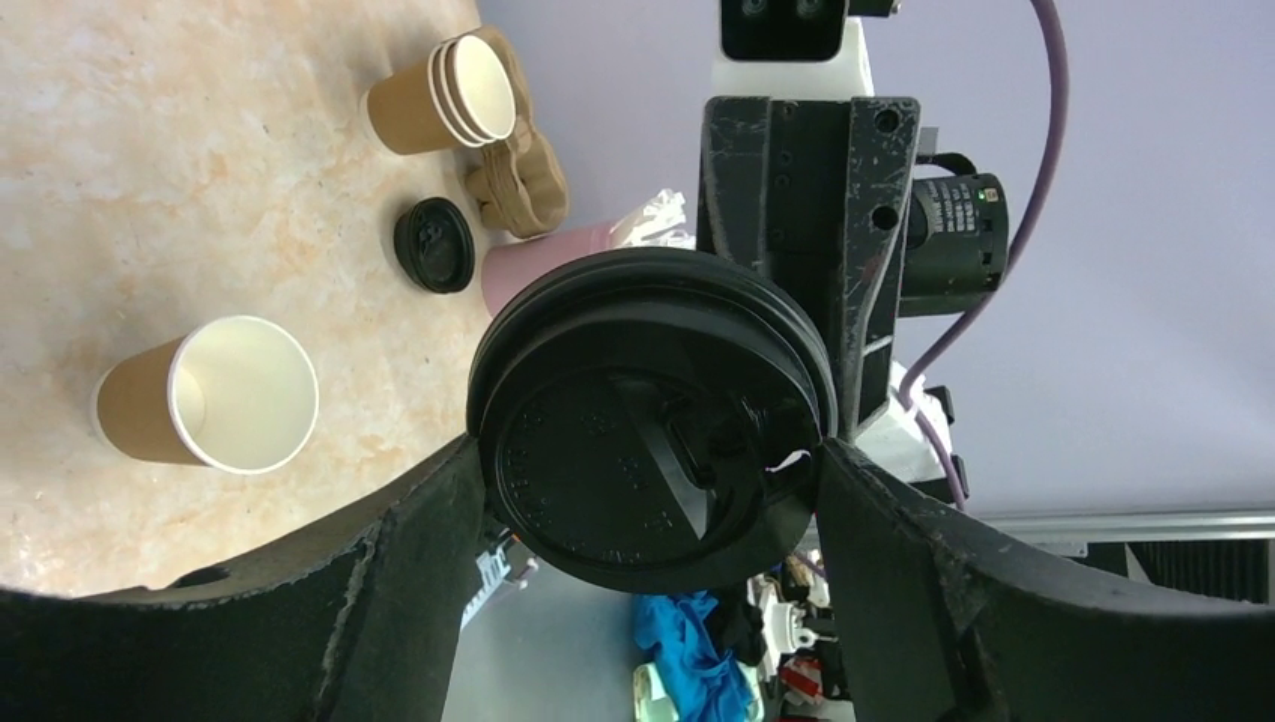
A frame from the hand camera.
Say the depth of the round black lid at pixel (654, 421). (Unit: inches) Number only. 5.3
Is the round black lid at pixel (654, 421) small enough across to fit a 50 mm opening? No
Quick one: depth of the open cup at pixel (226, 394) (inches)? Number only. 16.4
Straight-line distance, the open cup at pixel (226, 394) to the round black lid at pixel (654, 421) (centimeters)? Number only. 39.2
